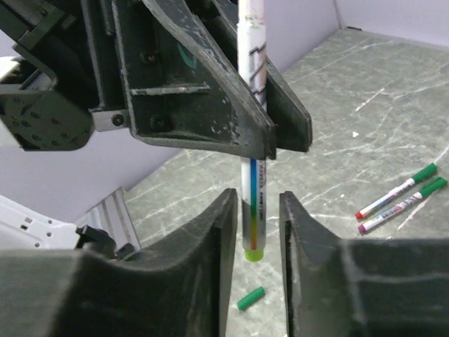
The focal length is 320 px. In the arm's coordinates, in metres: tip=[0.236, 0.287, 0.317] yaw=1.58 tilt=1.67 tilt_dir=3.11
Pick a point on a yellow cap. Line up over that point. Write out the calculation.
Yellow cap: pixel (253, 255)
Going straight down, the gripper lands at: (259, 197)
Error right in the picture ≈ -0.008 m
Error up in the picture ≈ -0.021 m
Picture right, in the arm's axes = (cos(yaw), sin(yaw)) = (cos(1.58), sin(1.58)) = (-0.009, 1.000)
Picture up, in the arm's axes = (-sin(yaw), cos(yaw)) = (-1.000, -0.009)
Move = error right × picture right + error up × picture up = -0.008 × (-0.009, 1.000) + (-0.021) × (-1.000, -0.009) = (0.021, -0.008) m
New position = tip + move = (0.236, 0.287) + (0.021, -0.008) = (0.257, 0.279) m
Length of the move = √(0.021² + (-0.008)²) = 0.022 m
Lined up before the move (within 0.02 m)? 0.022 ≥ 0.02, so no
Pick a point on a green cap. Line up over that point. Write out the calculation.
Green cap: pixel (428, 171)
Going straight down, the gripper lands at: (259, 197)
Error right in the picture ≈ 0.133 m
Error up in the picture ≈ 0.233 m
Picture right, in the arm's axes = (cos(yaw), sin(yaw)) = (cos(1.58), sin(1.58)) = (-0.009, 1.000)
Picture up, in the arm's axes = (-sin(yaw), cos(yaw)) = (-1.000, -0.009)
Move = error right × picture right + error up × picture up = 0.133 × (-0.009, 1.000) + 0.233 × (-1.000, -0.009) = (-0.234, 0.131) m
New position = tip + move = (0.236, 0.287) + (-0.234, 0.131) = (0.002, 0.418) m
Length of the move = √((-0.234)² + 0.131²) = 0.268 m
Lined up before the move (within 0.02 m)? 0.268 ≥ 0.02, so no
